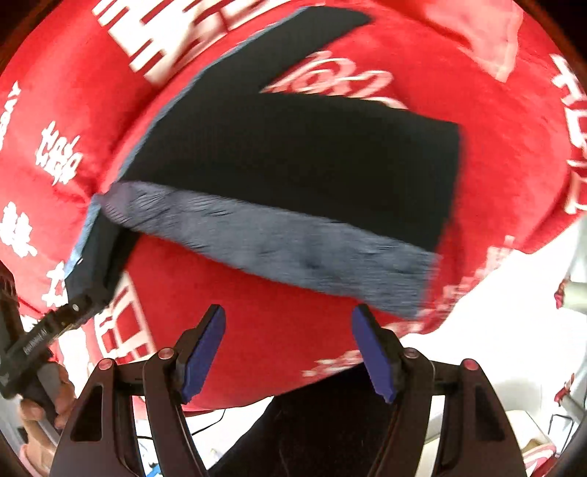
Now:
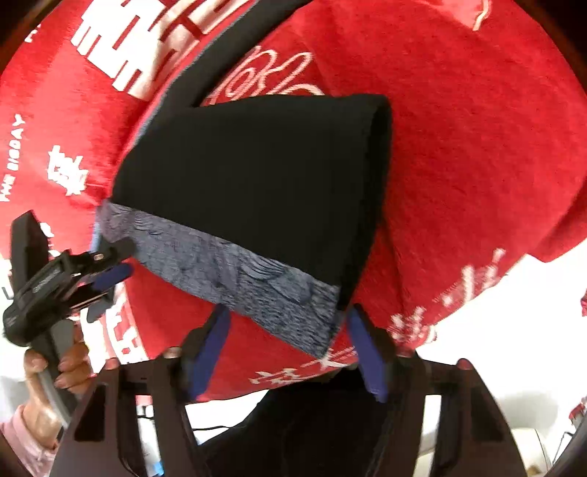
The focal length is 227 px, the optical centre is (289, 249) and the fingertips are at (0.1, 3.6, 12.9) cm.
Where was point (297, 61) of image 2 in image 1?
[377, 76]
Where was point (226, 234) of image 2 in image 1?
[326, 214]
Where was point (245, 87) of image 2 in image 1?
[318, 86]
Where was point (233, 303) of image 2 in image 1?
[330, 282]
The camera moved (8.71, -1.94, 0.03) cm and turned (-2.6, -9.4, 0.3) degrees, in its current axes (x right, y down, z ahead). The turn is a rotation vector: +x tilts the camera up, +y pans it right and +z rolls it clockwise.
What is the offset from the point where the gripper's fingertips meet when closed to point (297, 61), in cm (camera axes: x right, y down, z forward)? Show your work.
Match in image 1: (377, 76)
Lens distortion: too large to triangulate
Depth by eye ≈ 11.9 cm
Right of the camera ≈ 0.6 cm
Down from the camera ≈ -13.2 cm
Offset = (right, down, depth) − fingertips = (0.6, -13.2, 11.9) − (0.1, 3.6, 12.9) = (0.5, -16.8, -1.0) cm
Between the fingers? no
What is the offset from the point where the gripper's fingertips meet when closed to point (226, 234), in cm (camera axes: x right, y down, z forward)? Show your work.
Match in image 1: (326, 214)
Lens distortion: small
Without the rotation = (326, 214) rotated by (2.6, 9.4, -0.3) degrees = (366, 201)
Disparity in x = 366 − 226 = 140 px
Pixels from centre = 366 − 289 = 77 px
Depth = (focal length × move right − pixels from centre × move ahead) ÷ disparity = (227 × 8.71 − 77 × 0.03) ÷ 140 = (1977.17 − 2.31) ÷ 140 = 1974.86 ÷ 140 = 14.1 cm
Right of the camera = (x − centre x) × depth ÷ focal length = (226 − 289) × 14.1 ÷ 227 = -3.9 cm
Down from the camera = (y − centre y) × depth ÷ focal length = (234 − 249) × 14.1 ÷ 227 = -0.9 cm
Offset = (right, down, depth) − fingertips = (-3.9, -0.9, 14.1) − (0.1, 3.6, 12.9) = (-4.0, -4.5, 1.2) cm
Between the fingers? no
